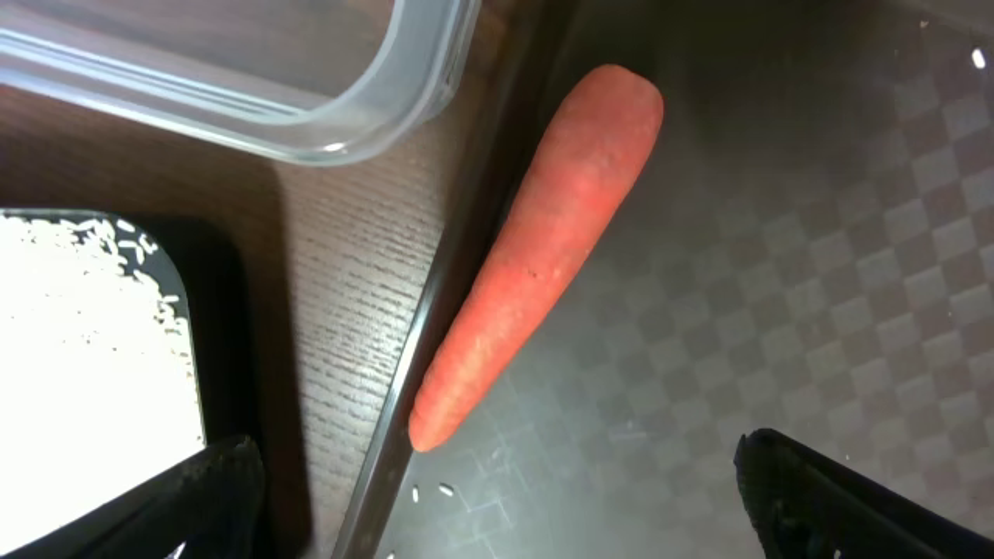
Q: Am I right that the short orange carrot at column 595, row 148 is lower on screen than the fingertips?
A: no
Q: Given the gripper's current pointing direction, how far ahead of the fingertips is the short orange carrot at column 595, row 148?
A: 6.7 cm
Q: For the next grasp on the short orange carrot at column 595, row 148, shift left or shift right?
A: right
